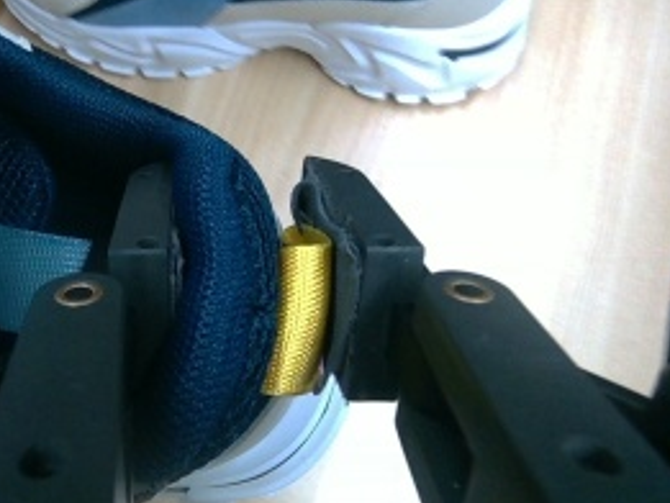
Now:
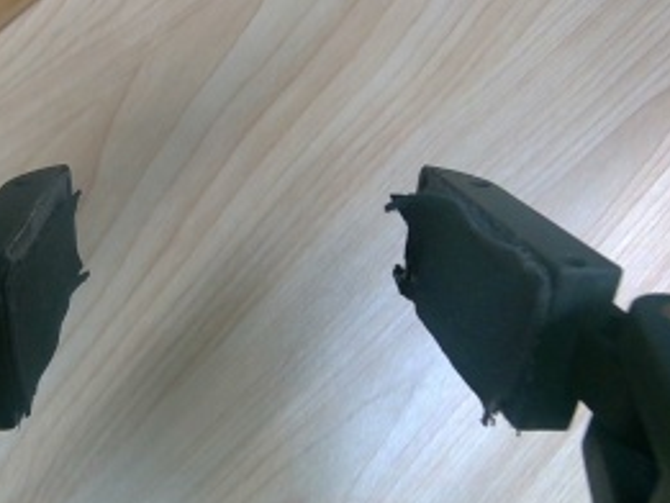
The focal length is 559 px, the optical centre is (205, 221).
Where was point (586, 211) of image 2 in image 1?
hidden
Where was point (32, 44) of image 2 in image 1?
out of view
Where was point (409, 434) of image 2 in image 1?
out of view
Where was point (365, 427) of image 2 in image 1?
out of view
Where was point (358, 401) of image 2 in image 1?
out of view
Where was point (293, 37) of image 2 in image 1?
hidden
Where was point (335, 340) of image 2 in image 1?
out of view
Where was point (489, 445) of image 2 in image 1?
out of view
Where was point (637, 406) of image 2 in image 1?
on the gripper
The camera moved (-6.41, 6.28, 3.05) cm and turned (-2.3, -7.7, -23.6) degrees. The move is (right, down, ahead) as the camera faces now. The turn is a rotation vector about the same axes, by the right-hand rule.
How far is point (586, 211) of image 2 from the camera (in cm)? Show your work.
In image 1: hidden, so can't triangulate
Depth by eye ≈ 17.7 cm
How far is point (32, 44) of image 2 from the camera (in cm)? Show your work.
In image 1: out of view, so can't triangulate
Depth by eye ≈ 19.5 cm
